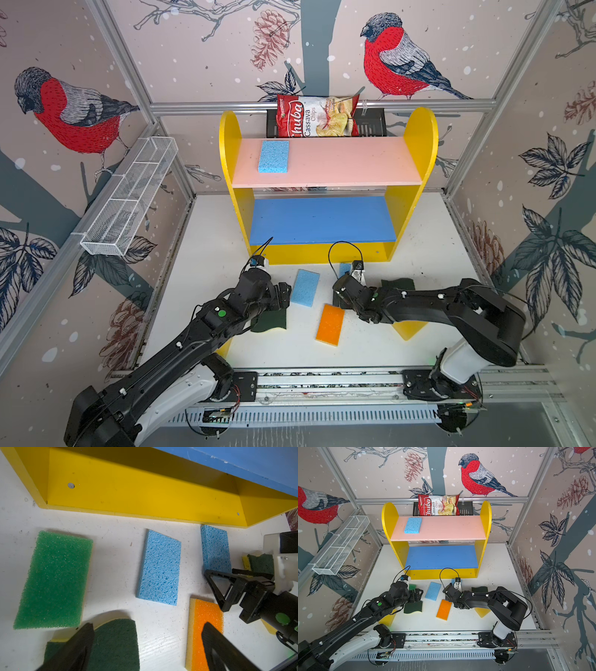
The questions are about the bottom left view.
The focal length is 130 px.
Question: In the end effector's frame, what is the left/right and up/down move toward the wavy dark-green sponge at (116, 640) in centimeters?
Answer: 4.0cm left, then 8.5cm down

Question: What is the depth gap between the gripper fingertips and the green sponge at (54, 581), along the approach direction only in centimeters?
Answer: 7.3cm

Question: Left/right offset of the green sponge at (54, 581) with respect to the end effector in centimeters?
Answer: 11.9cm left

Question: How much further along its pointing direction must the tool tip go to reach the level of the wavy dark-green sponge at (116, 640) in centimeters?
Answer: 4.5cm

